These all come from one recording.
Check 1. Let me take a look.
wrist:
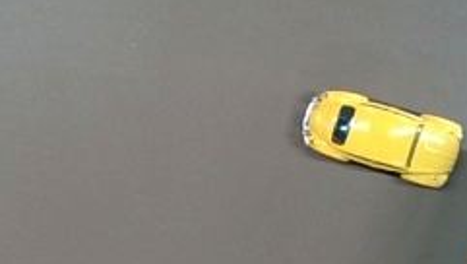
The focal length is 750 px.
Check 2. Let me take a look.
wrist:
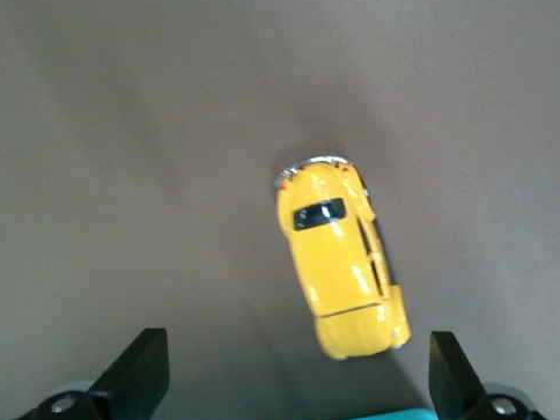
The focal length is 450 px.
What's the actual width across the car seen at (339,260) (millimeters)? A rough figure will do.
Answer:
~43 mm
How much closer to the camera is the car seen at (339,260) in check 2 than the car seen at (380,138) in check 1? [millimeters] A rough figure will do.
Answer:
296 mm
